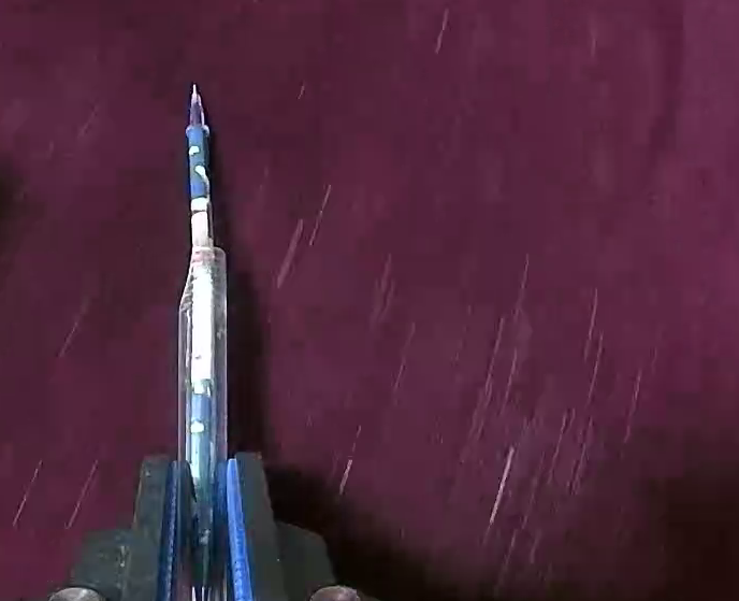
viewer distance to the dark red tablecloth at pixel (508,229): 14.7 cm
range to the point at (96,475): 13.3 cm
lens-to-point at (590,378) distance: 13.8 cm
